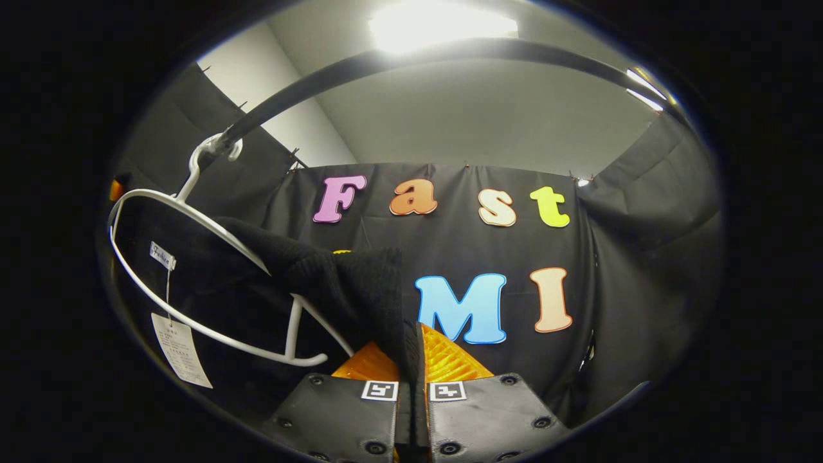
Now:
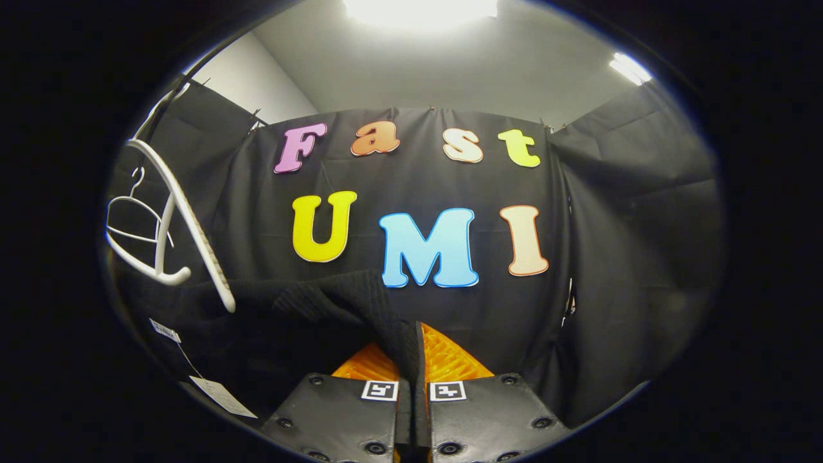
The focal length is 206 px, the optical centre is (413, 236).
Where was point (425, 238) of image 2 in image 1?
[459, 300]
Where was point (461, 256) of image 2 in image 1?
[492, 317]
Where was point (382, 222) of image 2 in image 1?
[418, 284]
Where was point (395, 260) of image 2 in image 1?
[428, 319]
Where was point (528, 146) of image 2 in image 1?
[559, 205]
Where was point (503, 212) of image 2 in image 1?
[533, 275]
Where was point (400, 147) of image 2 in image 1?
[437, 209]
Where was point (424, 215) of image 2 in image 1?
[459, 278]
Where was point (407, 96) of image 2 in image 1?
[443, 151]
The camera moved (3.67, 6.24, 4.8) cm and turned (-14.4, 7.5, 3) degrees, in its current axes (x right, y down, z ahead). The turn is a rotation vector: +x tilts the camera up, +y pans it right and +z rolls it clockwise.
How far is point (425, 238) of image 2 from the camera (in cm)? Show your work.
Match in image 1: (459, 300)
Lens distortion: too large to triangulate
Estimated depth ≈ 70.4 cm
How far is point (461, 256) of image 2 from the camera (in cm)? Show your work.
Match in image 1: (492, 317)
Lens distortion: too large to triangulate
Estimated depth ≈ 67.7 cm
